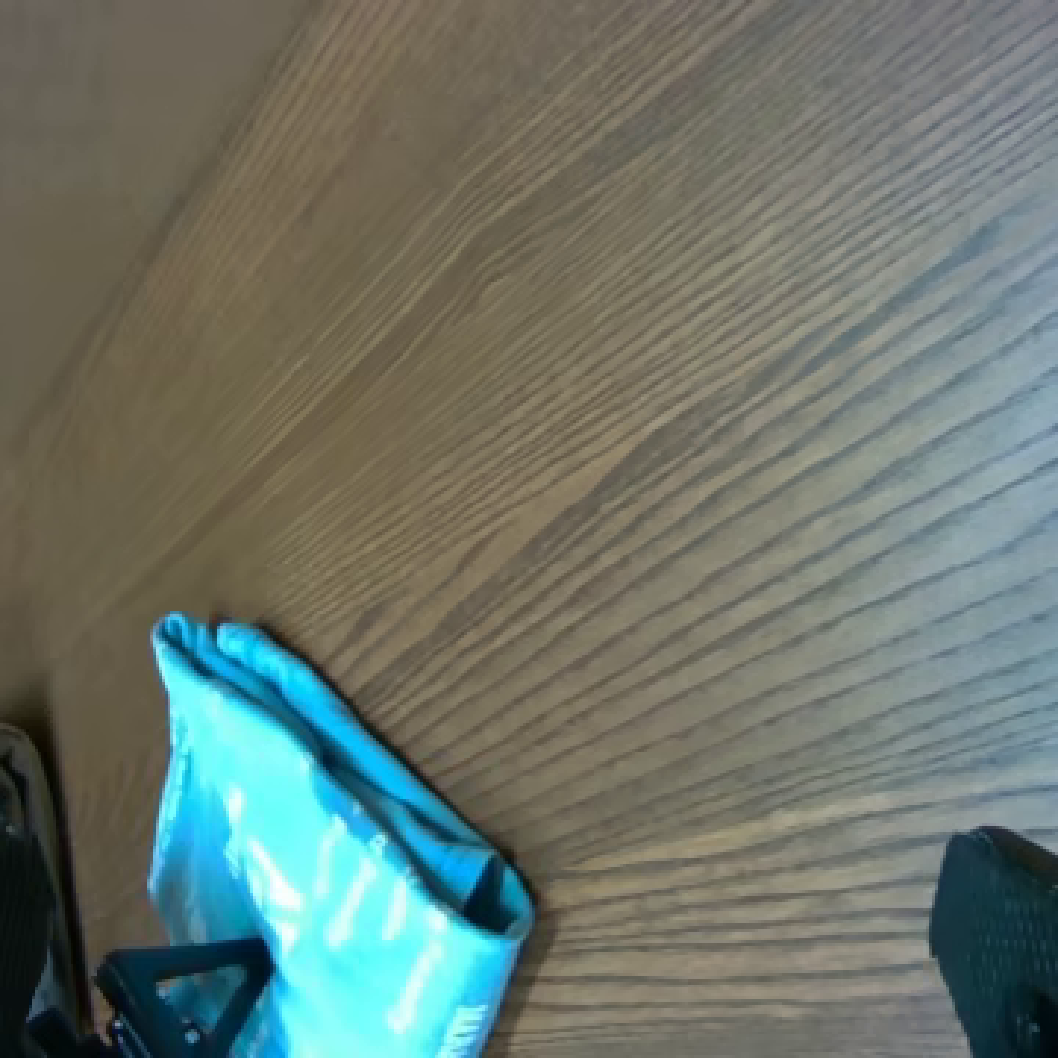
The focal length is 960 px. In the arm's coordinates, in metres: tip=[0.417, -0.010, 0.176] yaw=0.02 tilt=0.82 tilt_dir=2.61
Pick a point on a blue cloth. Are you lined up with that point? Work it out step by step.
Blue cloth: at (318, 856)
Going straight down, the gripper lands at: (1012, 653)
Gap right in the picture: about -0.252 m
Gap up in the picture: about -0.111 m
Picture right, in the arm's axes = (cos(yaw), sin(yaw)) = (cos(0.02), sin(0.02)) = (1.000, 0.020)
Picture up, in the arm's axes = (-sin(yaw), cos(yaw)) = (-0.020, 1.000)
Move = gap right * picture right + gap up * picture up = -0.252 * (1.000, 0.020) + (-0.111) * (-0.020, 1.000) = (-0.250, -0.116) m
Target = tip + move = (0.417, -0.010) + (-0.250, -0.116) = (0.167, -0.126) m
Distance to move = sqrt((-0.250)^2 + (-0.116)^2) = 0.276 m
Lined up (within 0.02 m)? 0.276 >= 0.02, so no
